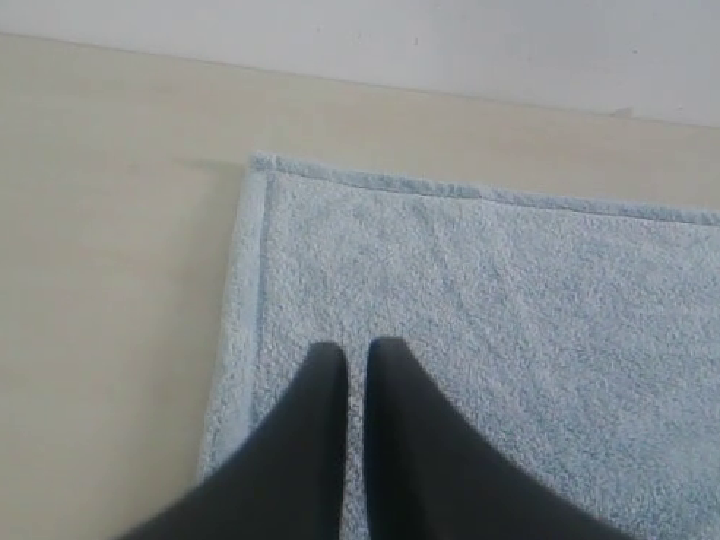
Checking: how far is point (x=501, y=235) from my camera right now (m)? 0.476 meters
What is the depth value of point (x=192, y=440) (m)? 0.317 meters
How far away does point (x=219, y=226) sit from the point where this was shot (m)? 0.443 meters
